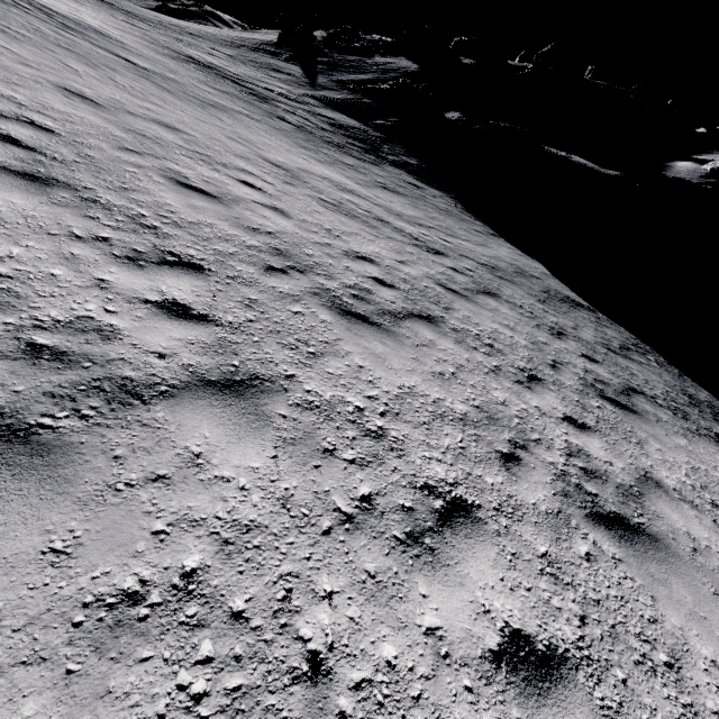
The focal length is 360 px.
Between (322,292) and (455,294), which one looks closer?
(322,292)

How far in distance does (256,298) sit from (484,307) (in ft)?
19.8

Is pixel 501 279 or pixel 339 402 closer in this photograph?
pixel 339 402

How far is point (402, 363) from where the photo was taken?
4.88 meters

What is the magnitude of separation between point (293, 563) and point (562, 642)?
2077 mm

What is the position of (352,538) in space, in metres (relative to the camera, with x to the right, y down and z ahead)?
(-0.05, 1.27, 2.54)

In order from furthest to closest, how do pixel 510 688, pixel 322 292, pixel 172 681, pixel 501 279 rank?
1. pixel 501 279
2. pixel 322 292
3. pixel 510 688
4. pixel 172 681

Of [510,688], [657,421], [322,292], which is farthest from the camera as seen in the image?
[657,421]

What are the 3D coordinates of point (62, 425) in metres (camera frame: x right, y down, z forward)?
(-1.90, 0.42, 2.30)

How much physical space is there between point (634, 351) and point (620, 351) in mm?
898

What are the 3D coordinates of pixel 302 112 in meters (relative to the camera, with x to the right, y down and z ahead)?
(-3.26, -14.16, 20.64)

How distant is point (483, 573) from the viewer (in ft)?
9.16

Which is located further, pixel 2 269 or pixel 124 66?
pixel 124 66

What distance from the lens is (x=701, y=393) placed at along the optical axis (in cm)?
1065

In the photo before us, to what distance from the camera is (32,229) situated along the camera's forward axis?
3.70 metres

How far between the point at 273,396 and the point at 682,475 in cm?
681

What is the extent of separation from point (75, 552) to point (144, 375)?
1.38 metres

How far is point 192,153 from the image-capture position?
27.1ft

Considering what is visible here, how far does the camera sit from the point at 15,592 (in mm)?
1625

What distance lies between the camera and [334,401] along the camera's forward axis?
3645mm

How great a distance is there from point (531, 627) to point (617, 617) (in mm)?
1030

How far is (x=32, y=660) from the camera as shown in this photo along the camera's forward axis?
1494mm

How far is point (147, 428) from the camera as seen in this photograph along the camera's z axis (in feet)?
8.30
